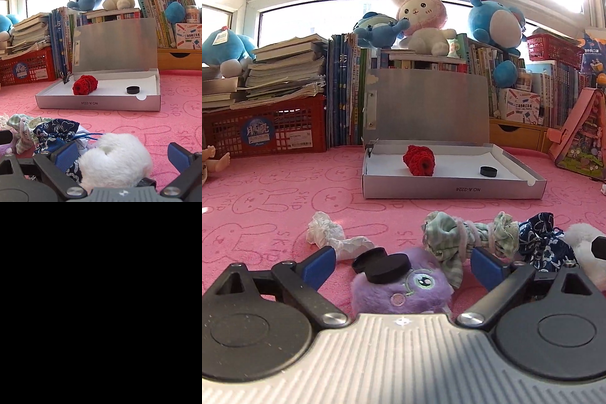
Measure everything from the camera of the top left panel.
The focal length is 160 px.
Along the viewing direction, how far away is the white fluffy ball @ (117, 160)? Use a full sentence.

In camera coordinates, the white fluffy ball @ (117, 160) has a depth of 15.8 cm.

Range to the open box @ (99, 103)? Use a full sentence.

From the viewpoint of this photo, the open box @ (99, 103) is 34.6 cm away.

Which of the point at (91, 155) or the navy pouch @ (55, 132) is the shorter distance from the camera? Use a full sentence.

Of the point at (91, 155) and the navy pouch @ (55, 132), nearest the camera position is the point at (91, 155).

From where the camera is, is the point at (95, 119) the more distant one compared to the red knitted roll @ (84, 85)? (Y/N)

N

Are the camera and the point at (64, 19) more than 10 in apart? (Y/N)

Y

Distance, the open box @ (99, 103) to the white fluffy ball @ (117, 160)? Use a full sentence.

The actual distance between the open box @ (99, 103) and the white fluffy ball @ (117, 160) is close to 19.7 cm.

